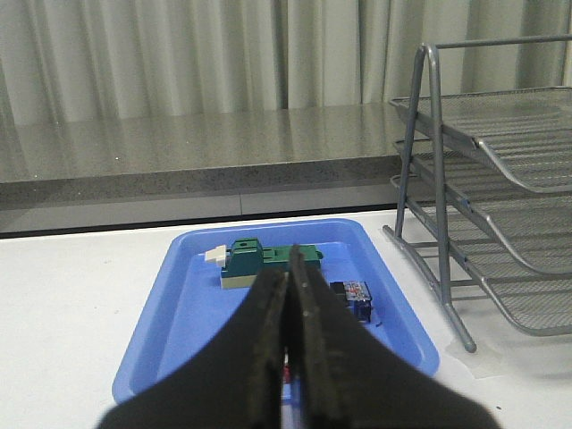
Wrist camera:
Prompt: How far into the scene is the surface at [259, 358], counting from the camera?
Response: About 7.4 cm.

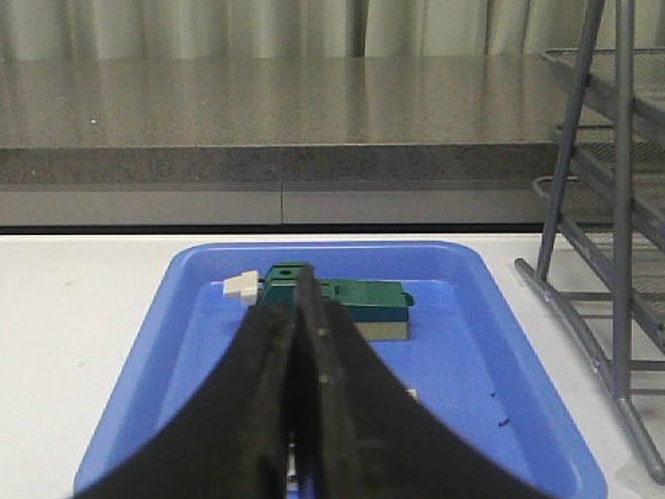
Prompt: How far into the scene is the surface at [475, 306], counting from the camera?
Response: About 55.4 cm.

